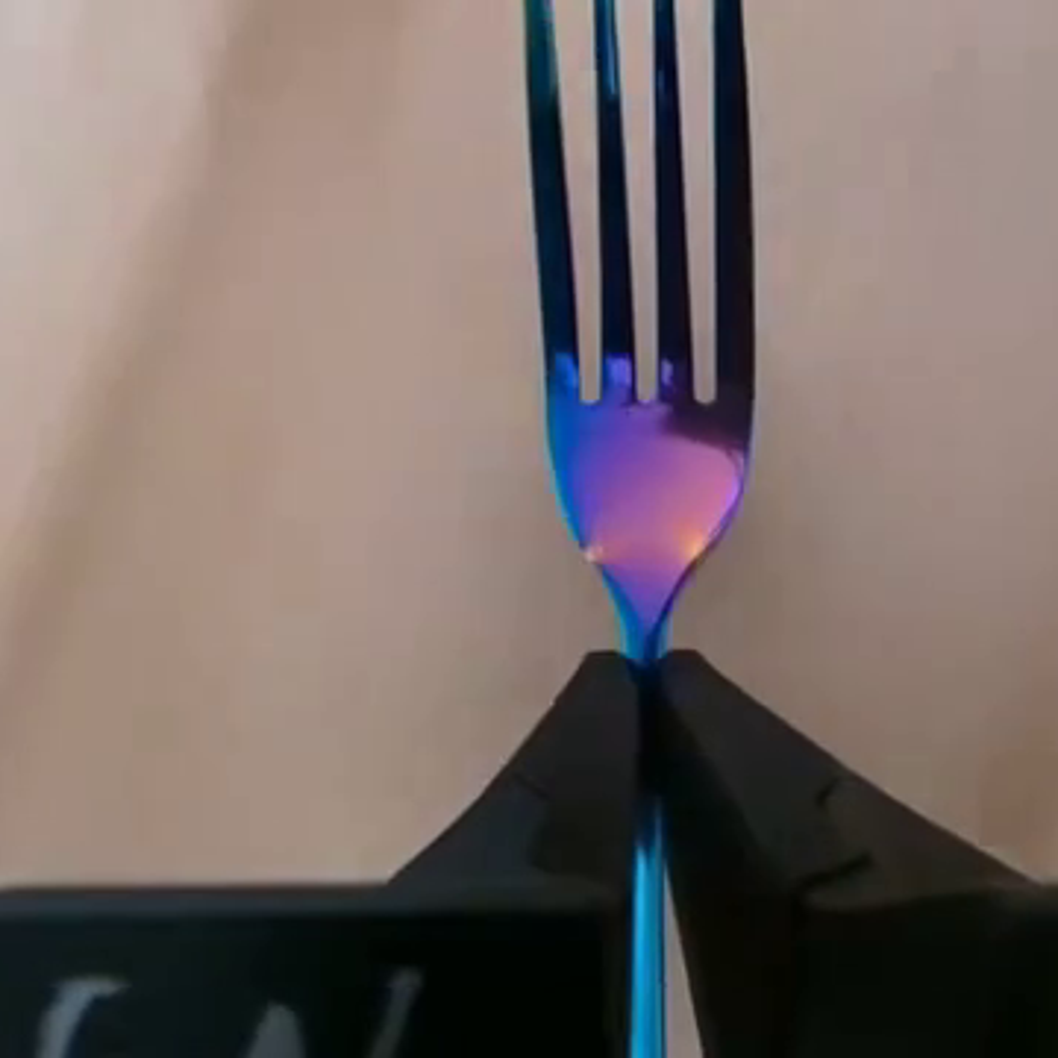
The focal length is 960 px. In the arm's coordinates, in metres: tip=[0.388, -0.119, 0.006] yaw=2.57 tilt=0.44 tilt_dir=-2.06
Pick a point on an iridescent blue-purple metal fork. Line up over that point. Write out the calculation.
Iridescent blue-purple metal fork: at (642, 442)
Where the gripper would land: (647, 697)
Offset right in the picture ≈ -0.001 m
Offset up in the picture ≈ 0.029 m
Picture right, in the arm's axes = (cos(yaw), sin(yaw)) = (cos(2.57), sin(2.57)) = (-0.841, 0.541)
Picture up, in the arm's axes = (-sin(yaw), cos(yaw)) = (-0.541, -0.841)
Move = offset right × picture right + offset up × picture up = -0.001 × (-0.841, 0.541) + 0.029 × (-0.541, -0.841) = (-0.015, -0.025) m
Target = tip + move = (0.388, -0.119) + (-0.015, -0.025) = (0.373, -0.144) m
Distance to move = √((-0.015)² + (-0.025)²) = 0.029 m
Lined up to begin with (within 0.02 m)? 0.029 ≥ 0.02, so no
